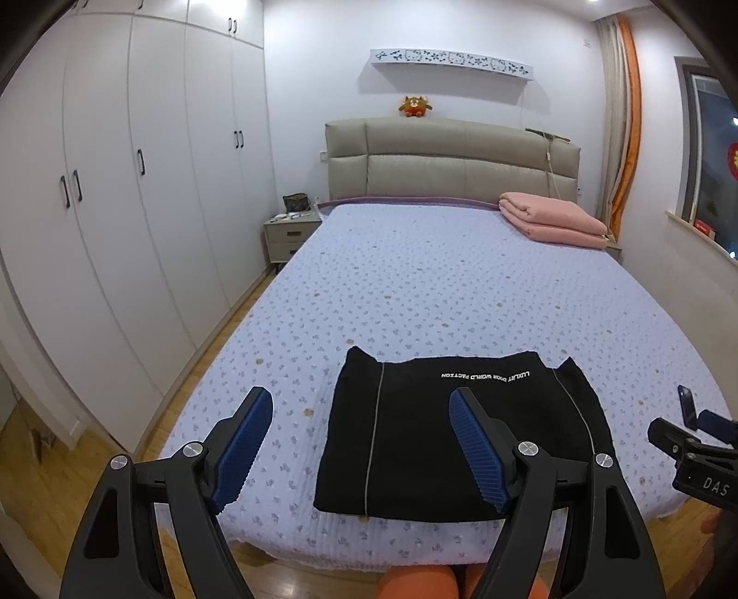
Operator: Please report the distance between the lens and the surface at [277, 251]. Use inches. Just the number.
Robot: 84.7
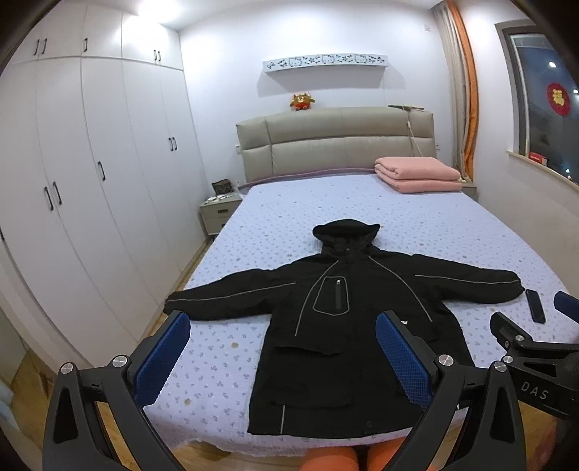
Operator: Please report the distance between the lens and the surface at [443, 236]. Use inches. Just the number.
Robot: 34.3
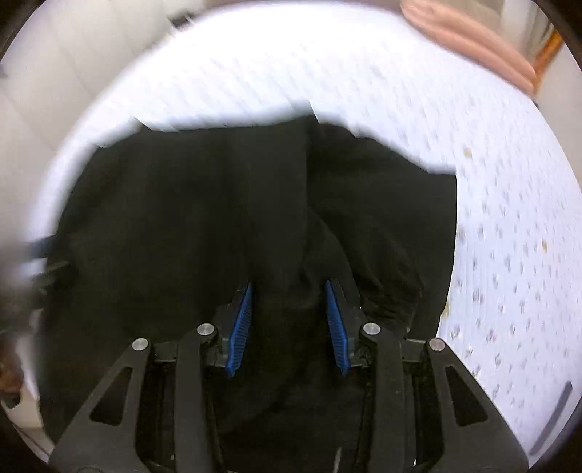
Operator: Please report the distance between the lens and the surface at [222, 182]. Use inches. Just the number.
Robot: 7.1
